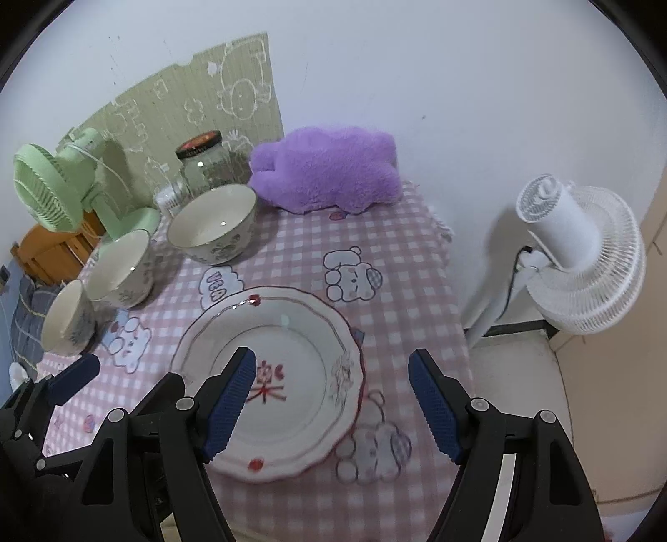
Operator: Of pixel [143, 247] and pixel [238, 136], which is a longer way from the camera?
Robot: pixel [238, 136]
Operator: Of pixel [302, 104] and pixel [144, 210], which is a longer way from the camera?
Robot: pixel [144, 210]
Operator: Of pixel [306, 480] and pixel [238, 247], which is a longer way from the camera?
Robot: pixel [238, 247]
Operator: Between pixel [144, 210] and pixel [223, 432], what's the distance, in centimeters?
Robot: around 55.9 centimeters
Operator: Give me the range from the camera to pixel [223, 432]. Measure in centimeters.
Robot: around 7.4 centimeters
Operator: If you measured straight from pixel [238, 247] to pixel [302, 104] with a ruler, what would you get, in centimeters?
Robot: around 24.9 centimeters
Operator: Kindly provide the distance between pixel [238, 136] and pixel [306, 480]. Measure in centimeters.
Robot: around 47.9 centimeters
